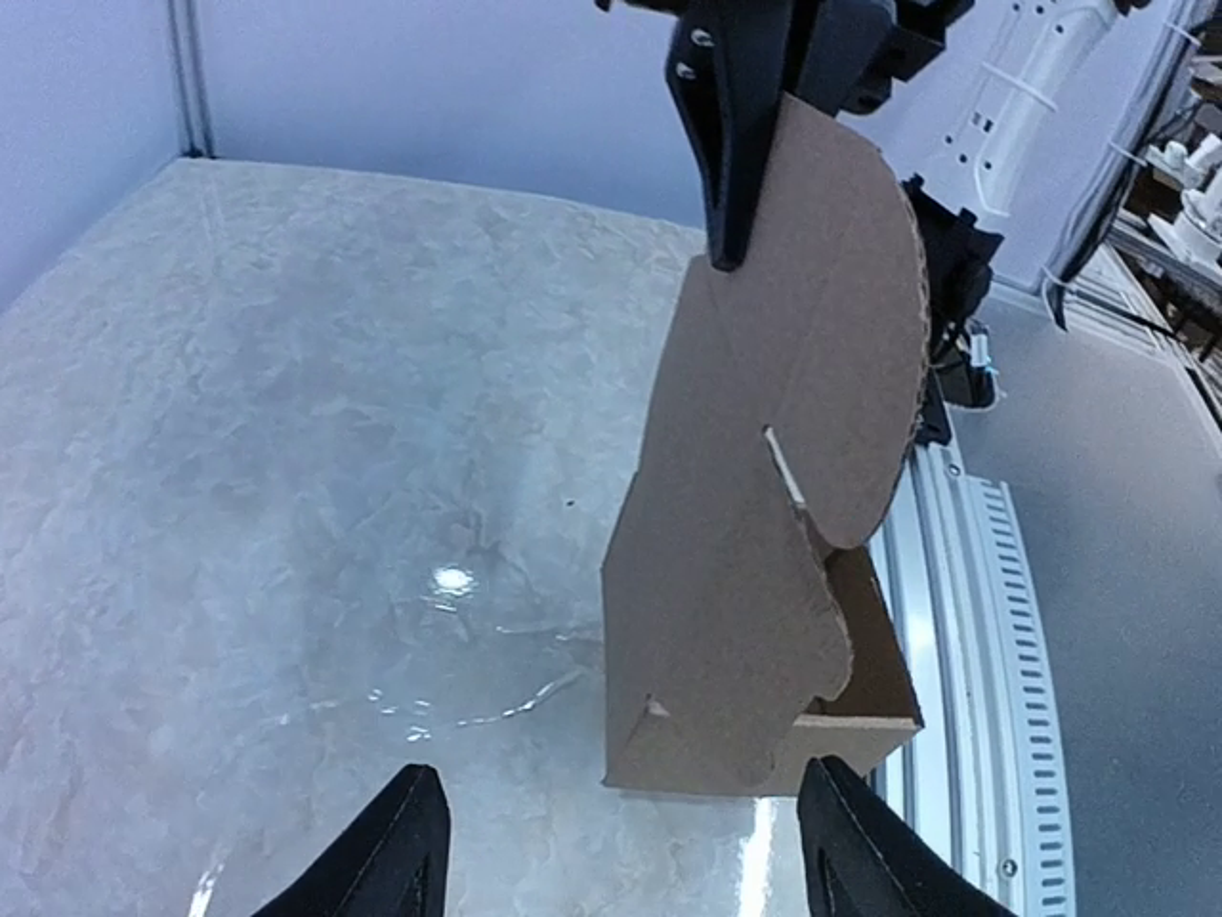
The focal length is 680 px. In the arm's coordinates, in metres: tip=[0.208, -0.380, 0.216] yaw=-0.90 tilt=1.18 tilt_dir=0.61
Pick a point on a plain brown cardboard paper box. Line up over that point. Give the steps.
Plain brown cardboard paper box: at (745, 606)
Where the gripper would land: (554, 895)
Gap right in the picture ≈ 0.033 m
Gap up in the picture ≈ 0.048 m
Picture right, in the arm's axes = (cos(yaw), sin(yaw)) = (cos(-0.90), sin(-0.90)) = (0.622, -0.783)
Picture up, in the arm's axes = (-sin(yaw), cos(yaw)) = (0.783, 0.622)
Move = gap right * picture right + gap up * picture up = 0.033 * (0.622, -0.783) + 0.048 * (0.783, 0.622) = (0.058, 0.004) m
New position = tip + move = (0.208, -0.380) + (0.058, 0.004) = (0.266, -0.376) m
Distance to move = sqrt(0.058^2 + 0.004^2) = 0.058 m
Lined up already (within 0.02 m)? 0.058 >= 0.02, so no
